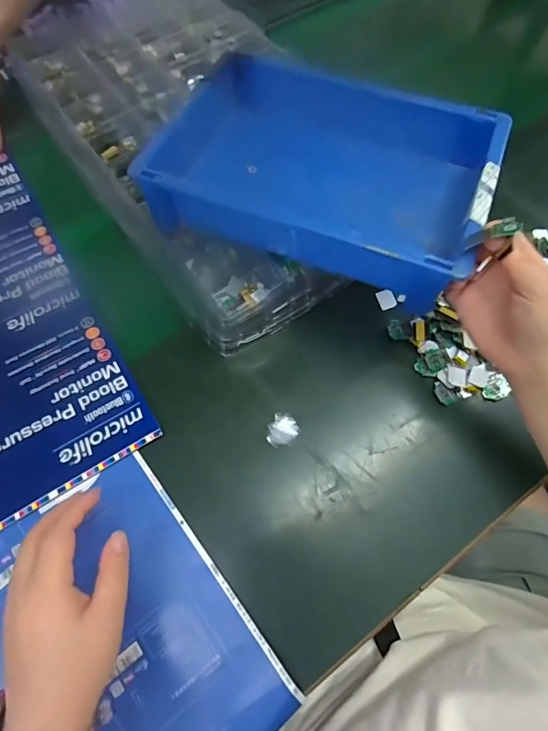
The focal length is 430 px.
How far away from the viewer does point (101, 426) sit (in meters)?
0.41

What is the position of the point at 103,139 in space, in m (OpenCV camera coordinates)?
(-0.215, -0.285, 0.539)

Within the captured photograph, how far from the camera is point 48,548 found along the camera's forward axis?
0.954 feet

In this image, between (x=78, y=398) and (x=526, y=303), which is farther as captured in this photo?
(x=78, y=398)

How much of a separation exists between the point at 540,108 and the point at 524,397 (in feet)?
1.54

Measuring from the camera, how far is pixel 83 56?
60.4 centimetres

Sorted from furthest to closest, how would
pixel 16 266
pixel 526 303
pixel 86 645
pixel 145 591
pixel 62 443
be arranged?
pixel 16 266
pixel 62 443
pixel 145 591
pixel 526 303
pixel 86 645

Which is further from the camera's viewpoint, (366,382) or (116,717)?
(366,382)

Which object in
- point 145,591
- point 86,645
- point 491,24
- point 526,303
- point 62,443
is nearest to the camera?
point 86,645

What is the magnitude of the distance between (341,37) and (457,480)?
83.6cm

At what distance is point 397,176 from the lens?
0.45m

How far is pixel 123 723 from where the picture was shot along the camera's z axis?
0.33 meters

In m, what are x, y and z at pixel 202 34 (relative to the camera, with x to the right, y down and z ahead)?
(-0.104, -0.481, 0.618)

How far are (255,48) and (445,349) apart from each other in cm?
49.1

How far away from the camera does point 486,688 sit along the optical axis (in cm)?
23.3

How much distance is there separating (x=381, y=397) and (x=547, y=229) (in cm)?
30.0

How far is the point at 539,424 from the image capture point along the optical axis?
0.36 meters

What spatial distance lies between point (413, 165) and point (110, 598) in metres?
0.48

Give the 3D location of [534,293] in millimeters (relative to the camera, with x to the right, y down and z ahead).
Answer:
(196, -54, 321)

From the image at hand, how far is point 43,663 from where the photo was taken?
0.26m

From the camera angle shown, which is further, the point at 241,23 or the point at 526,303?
the point at 241,23

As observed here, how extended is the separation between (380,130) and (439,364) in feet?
0.83

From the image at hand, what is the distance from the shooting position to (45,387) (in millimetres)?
436
